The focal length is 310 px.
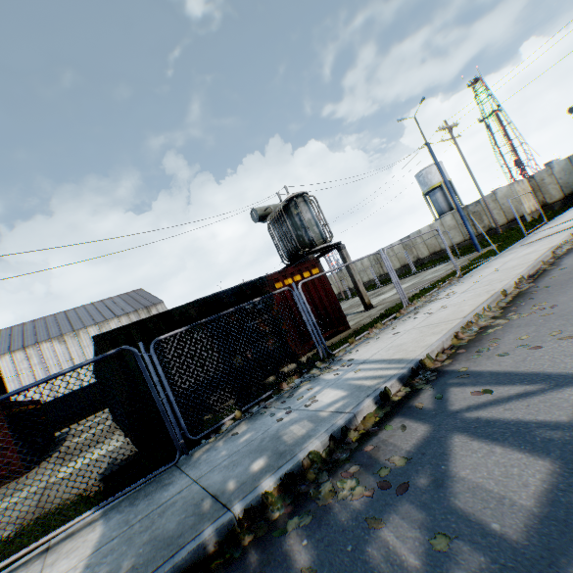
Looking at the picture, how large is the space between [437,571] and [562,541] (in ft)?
2.40

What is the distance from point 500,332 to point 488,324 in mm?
710

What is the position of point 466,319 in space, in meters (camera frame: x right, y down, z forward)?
(3.63, 0.68, 6.30)

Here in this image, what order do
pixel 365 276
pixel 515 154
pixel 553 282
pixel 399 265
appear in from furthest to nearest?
1. pixel 515 154
2. pixel 365 276
3. pixel 399 265
4. pixel 553 282

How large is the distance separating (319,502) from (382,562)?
99cm

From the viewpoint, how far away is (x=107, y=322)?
46.9 metres

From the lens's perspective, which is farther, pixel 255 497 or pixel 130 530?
pixel 130 530

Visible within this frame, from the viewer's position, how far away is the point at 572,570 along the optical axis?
161 cm

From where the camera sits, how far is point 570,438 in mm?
2479

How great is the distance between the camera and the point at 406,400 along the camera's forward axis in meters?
4.40

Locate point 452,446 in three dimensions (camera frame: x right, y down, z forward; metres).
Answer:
(1.61, 1.56, 3.01)

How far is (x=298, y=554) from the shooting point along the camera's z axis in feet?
8.22

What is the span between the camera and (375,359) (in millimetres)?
6315

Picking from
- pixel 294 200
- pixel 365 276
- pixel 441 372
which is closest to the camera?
pixel 441 372

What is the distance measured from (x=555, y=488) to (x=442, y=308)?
6.75 metres

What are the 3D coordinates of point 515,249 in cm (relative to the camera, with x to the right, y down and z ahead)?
(985, -157, 1356)

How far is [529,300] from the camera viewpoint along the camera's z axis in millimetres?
6450

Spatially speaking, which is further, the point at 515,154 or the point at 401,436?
the point at 515,154

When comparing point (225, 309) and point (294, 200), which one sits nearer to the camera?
point (225, 309)

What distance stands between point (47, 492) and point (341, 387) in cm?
779

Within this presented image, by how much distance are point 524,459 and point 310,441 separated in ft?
7.48

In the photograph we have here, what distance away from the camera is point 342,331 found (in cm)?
1197

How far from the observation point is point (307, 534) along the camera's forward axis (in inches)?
106
